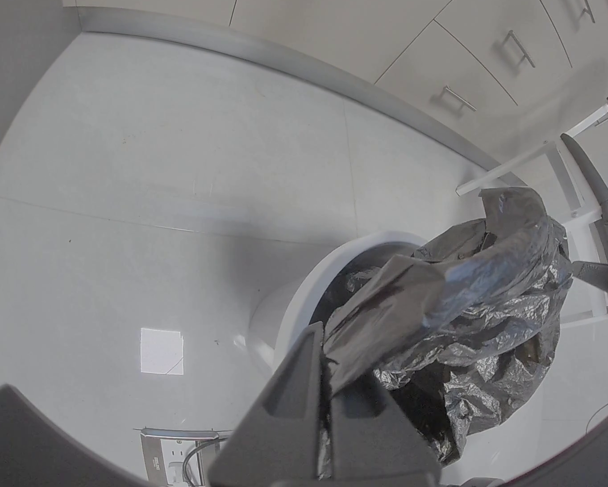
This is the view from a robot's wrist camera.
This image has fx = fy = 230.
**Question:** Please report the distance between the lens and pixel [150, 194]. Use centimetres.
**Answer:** I'd say 34.3 cm.

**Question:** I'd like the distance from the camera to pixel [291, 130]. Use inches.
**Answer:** I'd say 19.3 in.

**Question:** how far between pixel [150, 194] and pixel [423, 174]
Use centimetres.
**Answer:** Around 74.0 cm.

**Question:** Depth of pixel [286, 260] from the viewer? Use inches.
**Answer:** The camera is 16.4 in from pixel [286, 260].

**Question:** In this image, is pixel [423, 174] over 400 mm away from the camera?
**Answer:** yes

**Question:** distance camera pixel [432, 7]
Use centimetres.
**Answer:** I'd estimate 27.1 cm.

